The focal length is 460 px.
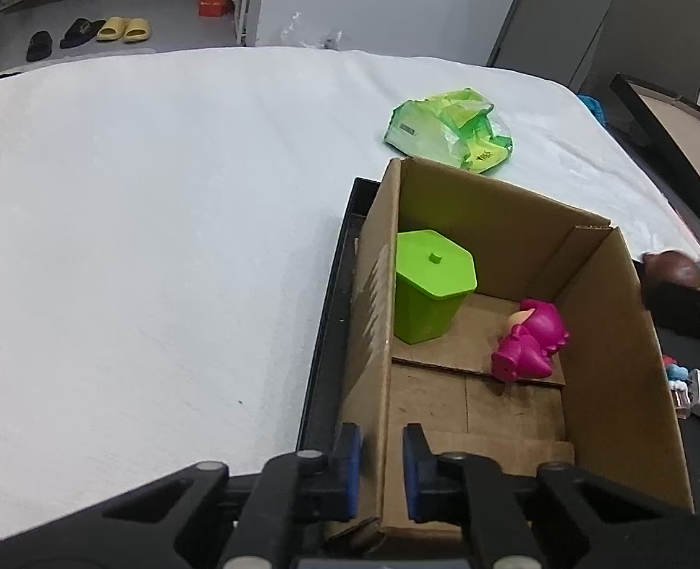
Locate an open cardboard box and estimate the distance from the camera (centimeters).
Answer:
(603, 345), 24.4 centimeters

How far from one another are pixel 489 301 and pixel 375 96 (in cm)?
31.6

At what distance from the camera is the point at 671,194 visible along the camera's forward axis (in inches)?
23.11

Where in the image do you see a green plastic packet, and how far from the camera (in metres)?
[449,128], 0.402 metres

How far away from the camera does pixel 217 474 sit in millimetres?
89

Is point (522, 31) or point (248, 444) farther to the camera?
point (522, 31)

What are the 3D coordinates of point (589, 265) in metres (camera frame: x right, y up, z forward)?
(0.157, 0.015, 0.274)

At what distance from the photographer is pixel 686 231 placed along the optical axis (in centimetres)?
47.1

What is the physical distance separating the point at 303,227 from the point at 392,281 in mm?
173

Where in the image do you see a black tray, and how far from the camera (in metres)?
[325, 333], 0.268 metres

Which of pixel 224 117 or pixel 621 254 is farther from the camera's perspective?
pixel 224 117

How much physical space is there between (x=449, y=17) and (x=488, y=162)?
130.6 cm

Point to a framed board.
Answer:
[697, 159]

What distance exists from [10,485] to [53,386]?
66mm

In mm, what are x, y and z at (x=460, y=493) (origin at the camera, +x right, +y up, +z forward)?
(24, -45, 90)

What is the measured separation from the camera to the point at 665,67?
73.7cm

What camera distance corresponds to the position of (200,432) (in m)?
0.228

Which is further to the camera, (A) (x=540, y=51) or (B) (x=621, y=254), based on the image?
(A) (x=540, y=51)

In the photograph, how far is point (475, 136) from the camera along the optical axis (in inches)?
18.53

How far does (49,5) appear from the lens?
5.756ft

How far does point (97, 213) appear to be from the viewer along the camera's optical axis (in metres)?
0.318

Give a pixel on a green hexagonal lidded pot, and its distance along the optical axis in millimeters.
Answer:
[434,289], 241 millimeters
